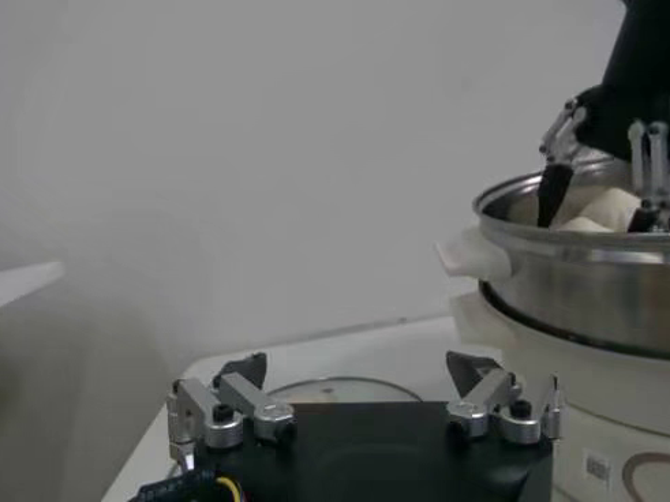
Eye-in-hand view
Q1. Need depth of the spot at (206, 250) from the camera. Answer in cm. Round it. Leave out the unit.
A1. 68

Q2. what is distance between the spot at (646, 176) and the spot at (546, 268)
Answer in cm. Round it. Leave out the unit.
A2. 9

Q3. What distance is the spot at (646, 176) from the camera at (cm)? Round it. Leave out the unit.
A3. 28

